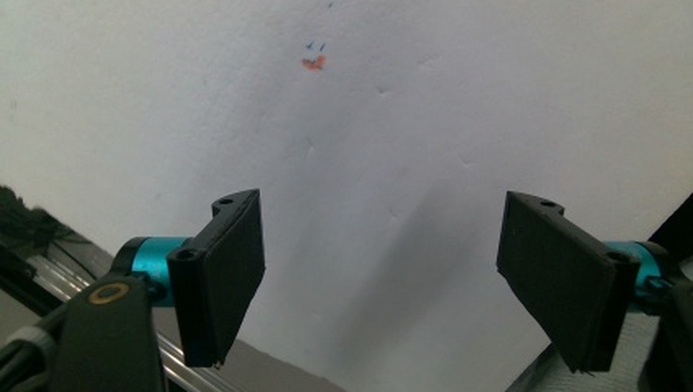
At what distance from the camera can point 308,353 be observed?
0.570ft

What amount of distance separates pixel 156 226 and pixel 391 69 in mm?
135

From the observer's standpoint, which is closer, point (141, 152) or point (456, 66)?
point (456, 66)

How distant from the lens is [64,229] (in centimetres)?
18.7

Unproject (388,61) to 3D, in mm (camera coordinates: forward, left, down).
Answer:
(139, -16, -53)

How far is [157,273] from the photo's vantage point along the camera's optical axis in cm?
7.7

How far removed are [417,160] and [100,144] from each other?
152 millimetres

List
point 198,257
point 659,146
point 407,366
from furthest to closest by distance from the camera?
point 407,366, point 659,146, point 198,257

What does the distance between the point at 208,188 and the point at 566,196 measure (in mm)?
153

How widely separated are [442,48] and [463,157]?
4.3cm

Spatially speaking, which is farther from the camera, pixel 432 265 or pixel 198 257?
pixel 432 265

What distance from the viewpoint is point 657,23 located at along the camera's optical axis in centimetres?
12.1

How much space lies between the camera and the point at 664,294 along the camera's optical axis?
6.8 cm

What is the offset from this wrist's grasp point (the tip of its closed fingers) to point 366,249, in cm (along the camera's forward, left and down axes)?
(4.4, 0.1, 1.6)

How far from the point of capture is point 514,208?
0.099 meters

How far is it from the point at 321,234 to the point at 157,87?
100mm

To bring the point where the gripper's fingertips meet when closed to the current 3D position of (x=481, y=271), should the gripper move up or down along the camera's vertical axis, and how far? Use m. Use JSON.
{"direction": "down", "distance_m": 0.025}

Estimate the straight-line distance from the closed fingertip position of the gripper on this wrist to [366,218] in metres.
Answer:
0.041

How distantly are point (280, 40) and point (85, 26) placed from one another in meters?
0.094

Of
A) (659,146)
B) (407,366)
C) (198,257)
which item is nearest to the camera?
(198,257)

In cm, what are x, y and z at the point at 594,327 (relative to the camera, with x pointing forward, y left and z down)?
(6.9, -4.8, 2.6)

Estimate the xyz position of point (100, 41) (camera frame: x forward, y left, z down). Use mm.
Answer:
(160, 112, -71)

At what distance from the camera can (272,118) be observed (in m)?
0.153

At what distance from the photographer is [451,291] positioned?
0.154 meters

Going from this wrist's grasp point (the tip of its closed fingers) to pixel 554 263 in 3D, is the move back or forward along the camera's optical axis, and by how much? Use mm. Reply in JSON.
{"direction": "back", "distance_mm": 33}

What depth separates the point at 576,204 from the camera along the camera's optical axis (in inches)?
5.42
